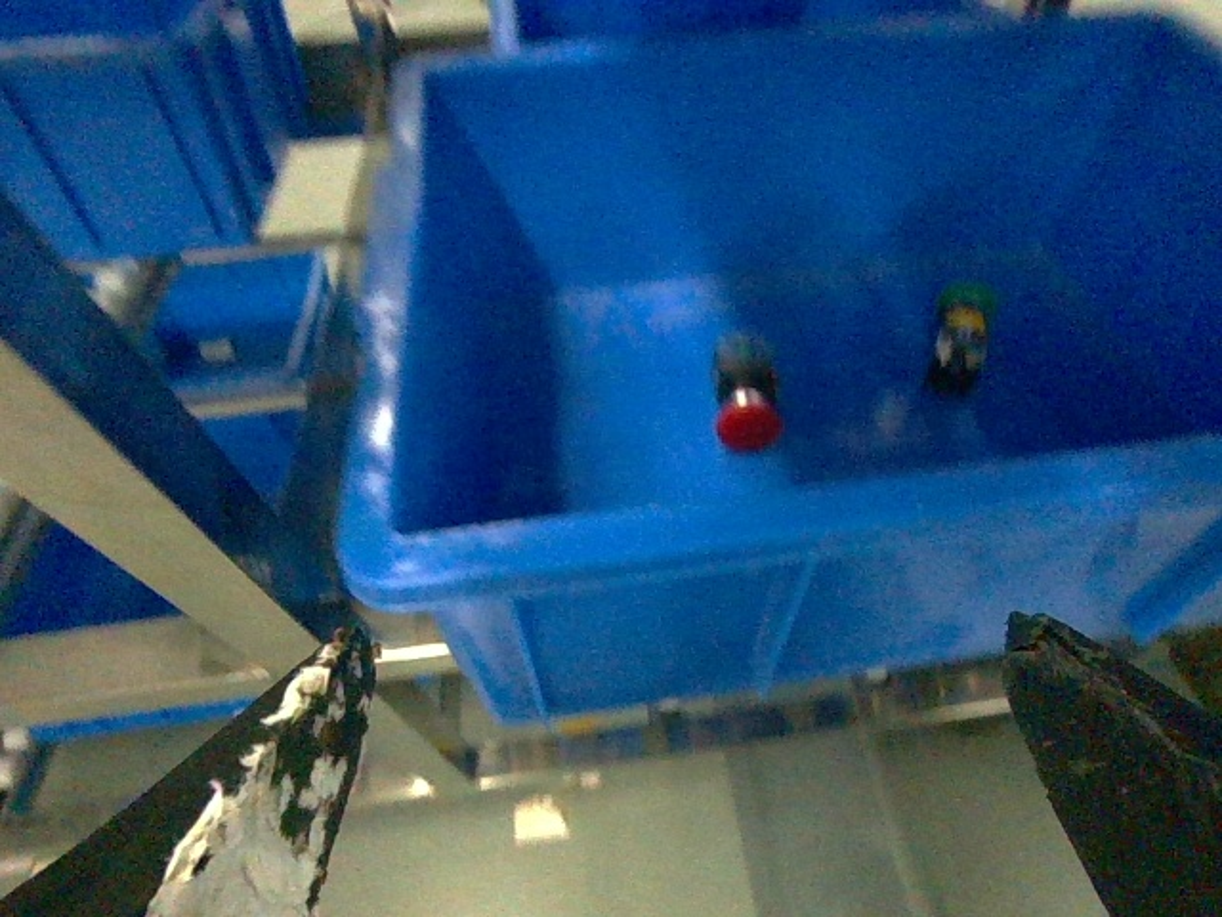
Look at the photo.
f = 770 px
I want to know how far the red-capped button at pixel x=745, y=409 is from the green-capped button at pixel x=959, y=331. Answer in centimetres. 15.2 cm
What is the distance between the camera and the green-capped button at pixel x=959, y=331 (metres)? 0.484 m
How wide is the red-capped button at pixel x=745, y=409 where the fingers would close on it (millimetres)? 38 mm
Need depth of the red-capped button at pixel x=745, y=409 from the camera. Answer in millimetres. 454 mm
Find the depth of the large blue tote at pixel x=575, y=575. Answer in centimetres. 22.8 cm
